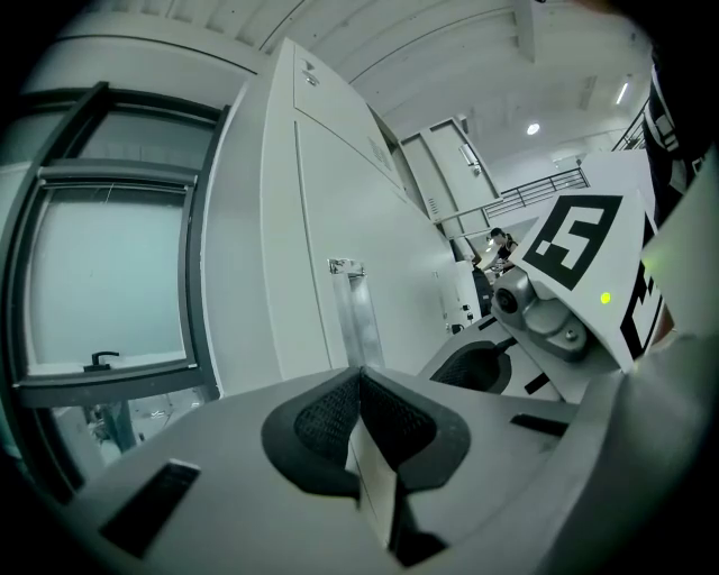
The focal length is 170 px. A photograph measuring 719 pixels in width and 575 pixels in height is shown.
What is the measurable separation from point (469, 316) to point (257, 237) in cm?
68.1

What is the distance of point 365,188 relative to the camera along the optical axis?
0.201 metres

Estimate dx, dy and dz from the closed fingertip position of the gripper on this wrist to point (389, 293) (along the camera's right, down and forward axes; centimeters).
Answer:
(2.3, -4.5, 6.8)

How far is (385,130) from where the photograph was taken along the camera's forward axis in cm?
54.2

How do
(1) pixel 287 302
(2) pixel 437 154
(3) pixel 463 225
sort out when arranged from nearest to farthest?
(1) pixel 287 302, (2) pixel 437 154, (3) pixel 463 225

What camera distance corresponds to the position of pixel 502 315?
96mm

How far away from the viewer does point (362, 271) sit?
0.148 metres

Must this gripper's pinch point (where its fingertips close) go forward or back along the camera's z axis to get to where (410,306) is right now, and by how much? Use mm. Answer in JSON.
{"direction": "forward", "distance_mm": 106}

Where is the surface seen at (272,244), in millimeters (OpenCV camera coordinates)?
(-49, -23, 88)

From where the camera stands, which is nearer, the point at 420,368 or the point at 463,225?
the point at 420,368

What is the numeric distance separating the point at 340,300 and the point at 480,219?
979 mm

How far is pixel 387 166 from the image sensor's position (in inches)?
12.27

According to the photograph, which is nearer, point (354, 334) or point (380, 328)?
point (354, 334)

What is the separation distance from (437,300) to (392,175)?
0.918 feet

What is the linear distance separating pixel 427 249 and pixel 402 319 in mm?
237

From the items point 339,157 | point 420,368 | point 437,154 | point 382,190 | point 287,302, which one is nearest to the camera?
point 287,302

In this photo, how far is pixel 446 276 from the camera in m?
0.485

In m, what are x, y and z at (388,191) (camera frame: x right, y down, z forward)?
(0.048, -0.159, 0.263)

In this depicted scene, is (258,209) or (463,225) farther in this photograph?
(463,225)

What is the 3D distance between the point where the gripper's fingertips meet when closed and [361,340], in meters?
0.021

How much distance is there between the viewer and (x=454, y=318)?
1.448 ft

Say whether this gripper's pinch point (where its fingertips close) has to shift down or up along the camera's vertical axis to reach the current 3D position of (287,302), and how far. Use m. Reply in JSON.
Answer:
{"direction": "up", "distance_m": 0.044}

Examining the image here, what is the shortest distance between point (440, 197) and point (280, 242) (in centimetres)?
63.7

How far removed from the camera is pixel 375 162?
0.264 meters

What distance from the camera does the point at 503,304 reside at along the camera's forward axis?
3.58 inches

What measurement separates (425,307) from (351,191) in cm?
20.0

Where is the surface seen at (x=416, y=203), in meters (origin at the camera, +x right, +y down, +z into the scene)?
(0.217, -0.314, 0.600)
